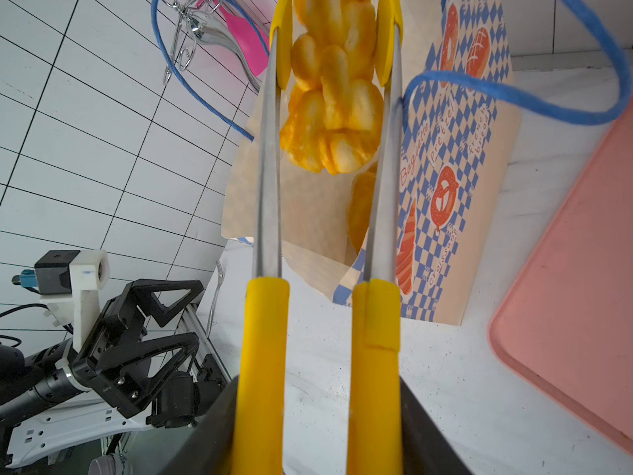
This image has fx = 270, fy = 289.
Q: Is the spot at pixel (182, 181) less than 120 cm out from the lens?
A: yep
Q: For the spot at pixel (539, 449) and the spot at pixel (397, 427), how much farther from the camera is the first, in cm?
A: 21 cm
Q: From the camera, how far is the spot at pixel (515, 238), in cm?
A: 33 cm
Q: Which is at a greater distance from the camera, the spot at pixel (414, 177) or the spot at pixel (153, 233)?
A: the spot at pixel (153, 233)
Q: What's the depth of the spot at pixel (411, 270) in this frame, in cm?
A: 22 cm
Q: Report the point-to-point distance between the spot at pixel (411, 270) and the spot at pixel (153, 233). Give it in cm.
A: 70 cm
